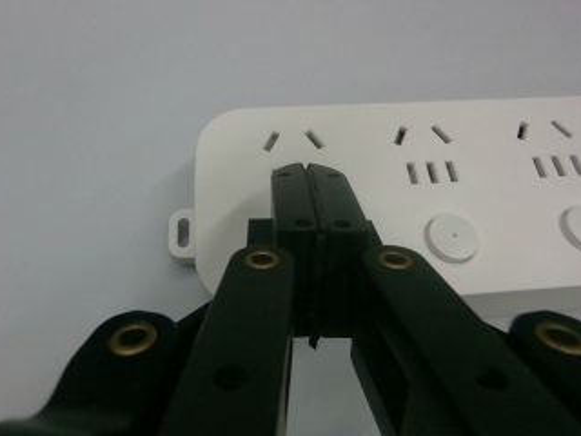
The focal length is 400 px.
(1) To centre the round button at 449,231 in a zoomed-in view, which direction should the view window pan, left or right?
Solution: right
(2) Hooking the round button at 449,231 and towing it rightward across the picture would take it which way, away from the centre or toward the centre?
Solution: away from the centre
